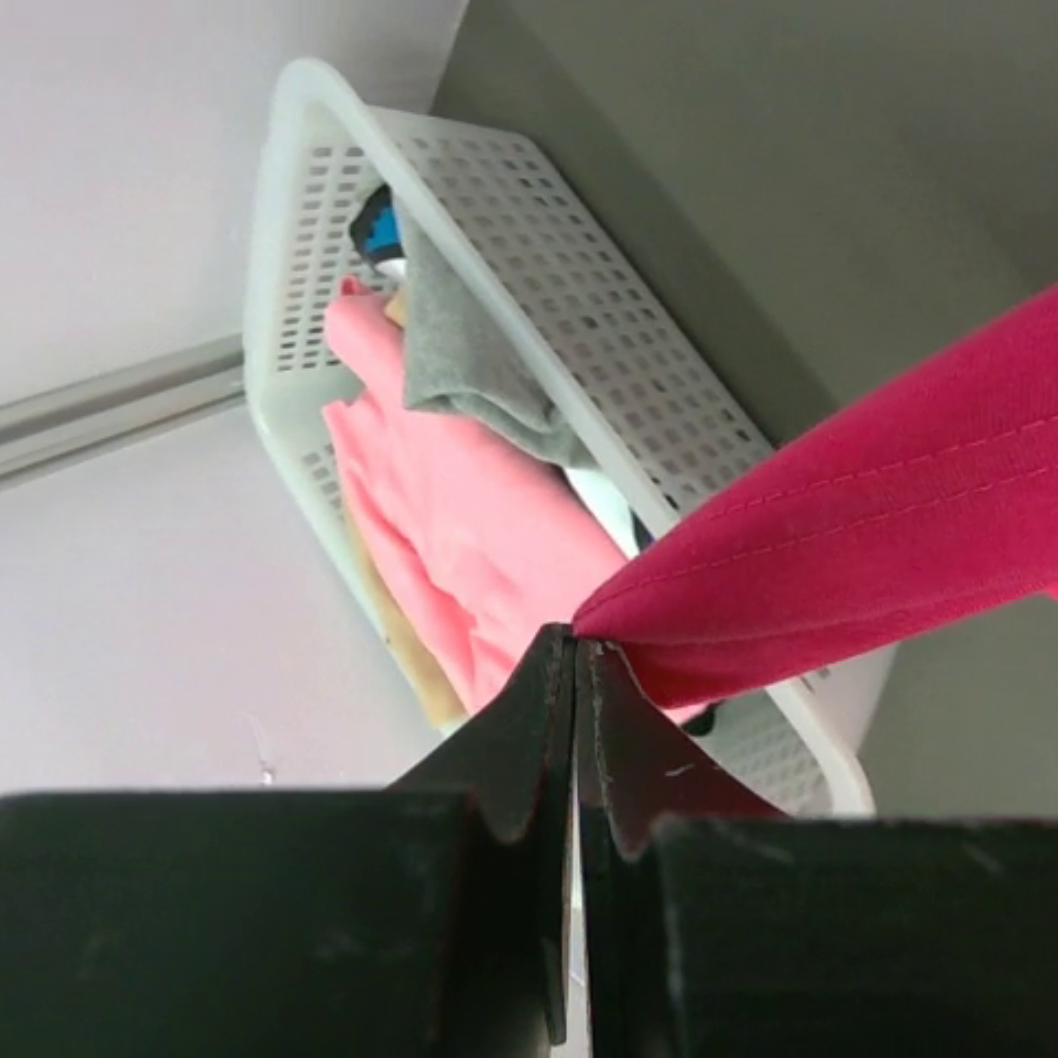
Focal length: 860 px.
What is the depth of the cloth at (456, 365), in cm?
28.4
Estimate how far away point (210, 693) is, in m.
0.454
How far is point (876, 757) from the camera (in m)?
0.390
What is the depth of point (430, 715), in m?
0.466
